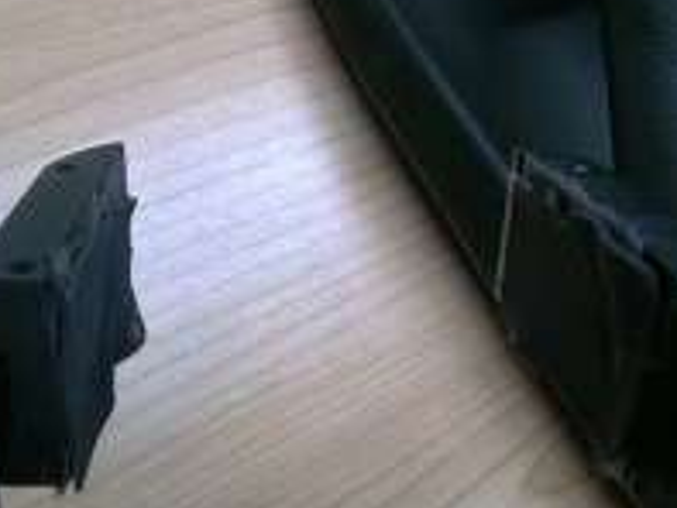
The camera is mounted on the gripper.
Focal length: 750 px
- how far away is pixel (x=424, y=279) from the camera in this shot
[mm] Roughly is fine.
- About 179 mm
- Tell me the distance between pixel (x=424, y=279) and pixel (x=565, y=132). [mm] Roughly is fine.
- About 54 mm
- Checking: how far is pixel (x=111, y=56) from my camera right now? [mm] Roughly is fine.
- About 164 mm
